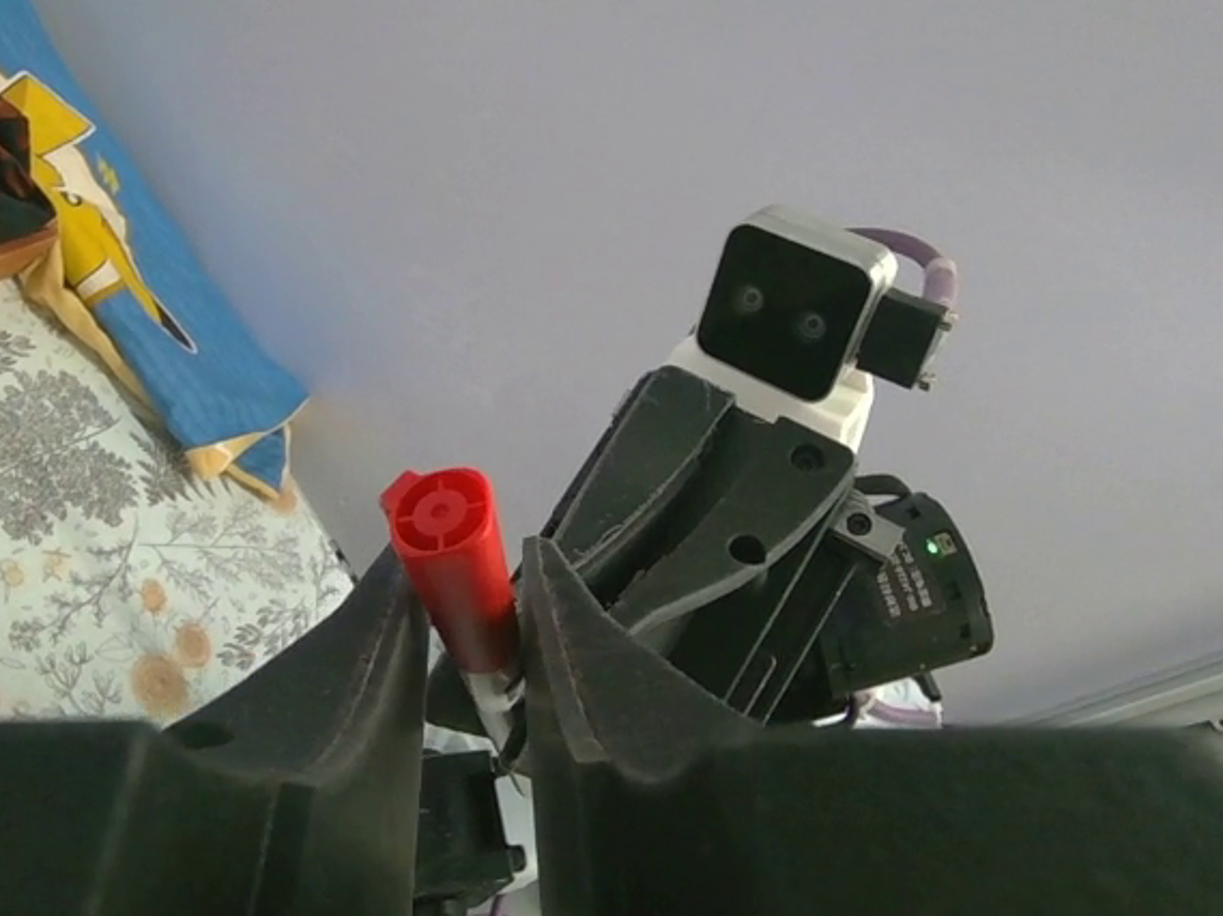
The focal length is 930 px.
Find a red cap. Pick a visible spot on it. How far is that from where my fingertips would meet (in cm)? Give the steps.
Where the fingertips would meet: at (478, 555), depth ≈ 14.9 cm
Red cap: at (439, 504), depth ≈ 10.3 cm
Ahead = object depth − fingertip depth = 10.3 − 14.9 = -4.6 cm
Right of the fingertips ≈ -0.4 cm
Down from the fingertips ≈ -1.1 cm
Straight-line distance = √(ahead² + right² + down²) = √((-4.6)² + (-0.4)² + (-1.1)²) = 4.7 cm
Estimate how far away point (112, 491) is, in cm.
56.5
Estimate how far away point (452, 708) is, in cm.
15.2
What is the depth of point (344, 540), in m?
0.812
